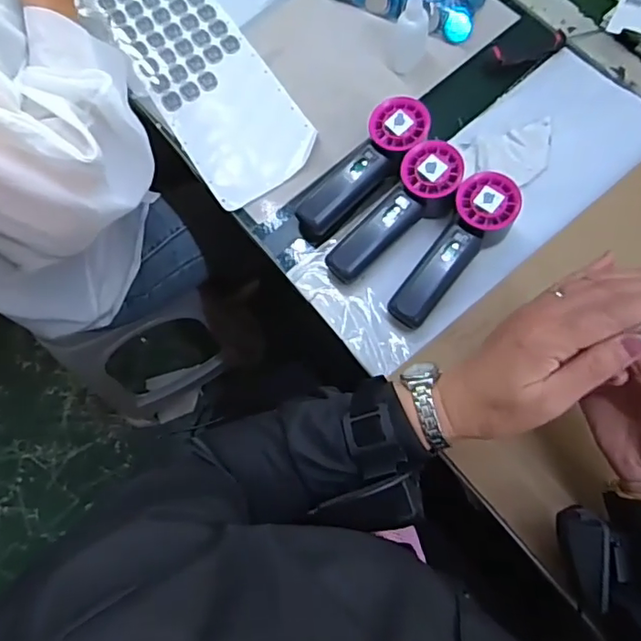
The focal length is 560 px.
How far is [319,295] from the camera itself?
21.43 inches

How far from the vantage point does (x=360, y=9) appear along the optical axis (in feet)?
2.096

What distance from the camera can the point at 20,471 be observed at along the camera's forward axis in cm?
122.6

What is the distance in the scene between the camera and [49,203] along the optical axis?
0.478m

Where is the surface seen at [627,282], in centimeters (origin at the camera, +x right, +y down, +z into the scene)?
(19.0, -2.3, 34.6)

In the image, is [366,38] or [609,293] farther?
[366,38]

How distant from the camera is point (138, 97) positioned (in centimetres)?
62.5

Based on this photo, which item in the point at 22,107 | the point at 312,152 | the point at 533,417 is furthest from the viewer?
the point at 312,152

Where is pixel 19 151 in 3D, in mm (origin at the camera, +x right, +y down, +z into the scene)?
(-236, -133, 438)

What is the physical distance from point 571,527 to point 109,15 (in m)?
0.707

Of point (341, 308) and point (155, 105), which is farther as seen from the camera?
point (155, 105)

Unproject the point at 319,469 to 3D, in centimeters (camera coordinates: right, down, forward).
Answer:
(-0.1, 10.8, 40.5)

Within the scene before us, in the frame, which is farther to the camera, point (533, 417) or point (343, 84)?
point (343, 84)

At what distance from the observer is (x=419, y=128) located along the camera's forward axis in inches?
21.06

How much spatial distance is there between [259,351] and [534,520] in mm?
864

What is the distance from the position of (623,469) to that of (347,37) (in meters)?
0.519

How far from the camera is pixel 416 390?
15.33 inches

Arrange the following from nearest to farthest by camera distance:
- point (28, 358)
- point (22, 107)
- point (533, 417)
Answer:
point (533, 417)
point (22, 107)
point (28, 358)

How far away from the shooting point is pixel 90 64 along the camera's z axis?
513mm

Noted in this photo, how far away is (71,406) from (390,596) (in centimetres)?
114.9

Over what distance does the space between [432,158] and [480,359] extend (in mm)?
225

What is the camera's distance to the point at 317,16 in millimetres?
644

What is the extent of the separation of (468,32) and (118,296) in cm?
52.1
